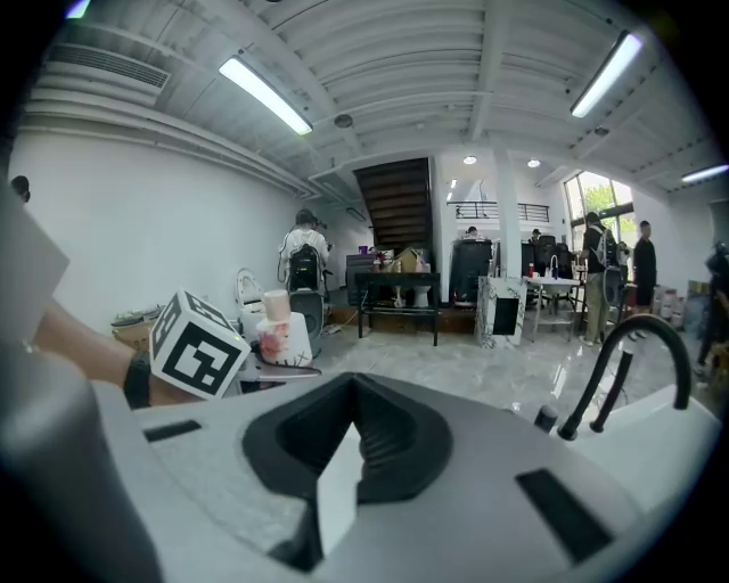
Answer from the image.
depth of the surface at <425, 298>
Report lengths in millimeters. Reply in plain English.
The estimated depth of the surface at <425, 298> from the camera is 2543 mm.
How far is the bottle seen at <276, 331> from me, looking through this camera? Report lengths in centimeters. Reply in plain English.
The bottle seen at <276, 331> sits 19.8 cm from the camera.
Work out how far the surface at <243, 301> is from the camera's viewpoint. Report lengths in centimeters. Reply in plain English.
The surface at <243, 301> has a depth from the camera of 210.6 cm.
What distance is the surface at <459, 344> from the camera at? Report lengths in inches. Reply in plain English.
The camera is separated from the surface at <459, 344> by 74.4 in.
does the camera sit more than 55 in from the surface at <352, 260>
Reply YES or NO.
YES.
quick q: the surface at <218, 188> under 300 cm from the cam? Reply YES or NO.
YES.
